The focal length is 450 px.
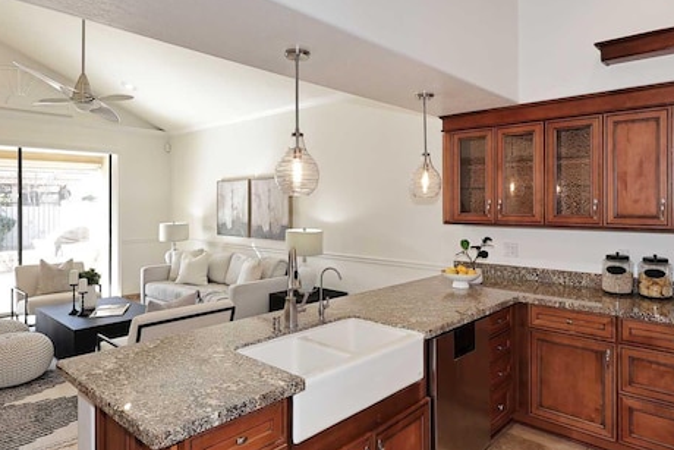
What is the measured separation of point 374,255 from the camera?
513 centimetres

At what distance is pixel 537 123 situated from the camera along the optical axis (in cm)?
327

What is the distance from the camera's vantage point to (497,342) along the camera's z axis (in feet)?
9.84

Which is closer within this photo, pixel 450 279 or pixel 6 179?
pixel 450 279

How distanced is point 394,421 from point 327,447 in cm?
44

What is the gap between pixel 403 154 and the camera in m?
4.74

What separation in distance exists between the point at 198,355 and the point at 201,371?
0.21 meters

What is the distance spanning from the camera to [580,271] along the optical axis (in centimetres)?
338

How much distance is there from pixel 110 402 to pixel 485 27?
2950 millimetres

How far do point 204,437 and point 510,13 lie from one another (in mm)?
3333

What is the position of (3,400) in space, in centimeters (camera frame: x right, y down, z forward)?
(-270, 142, 393)

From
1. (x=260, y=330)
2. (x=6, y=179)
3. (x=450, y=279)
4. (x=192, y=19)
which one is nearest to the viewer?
(x=192, y=19)

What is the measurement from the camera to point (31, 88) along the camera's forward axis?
258 inches

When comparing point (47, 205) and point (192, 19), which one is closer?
point (192, 19)

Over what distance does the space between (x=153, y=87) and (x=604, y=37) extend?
236 inches

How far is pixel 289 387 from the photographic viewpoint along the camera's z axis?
1684 millimetres

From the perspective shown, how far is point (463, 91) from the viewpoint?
3.00m

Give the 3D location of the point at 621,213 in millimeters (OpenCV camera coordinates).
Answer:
(1890, -80, 2919)

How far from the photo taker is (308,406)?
69.8 inches

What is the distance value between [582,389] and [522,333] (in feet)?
1.58

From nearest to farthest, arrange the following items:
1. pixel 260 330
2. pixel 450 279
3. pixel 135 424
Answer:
pixel 135 424, pixel 260 330, pixel 450 279

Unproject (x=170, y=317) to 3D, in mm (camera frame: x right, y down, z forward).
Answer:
(-1116, 616, 3172)

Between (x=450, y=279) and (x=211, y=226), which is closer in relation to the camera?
(x=450, y=279)
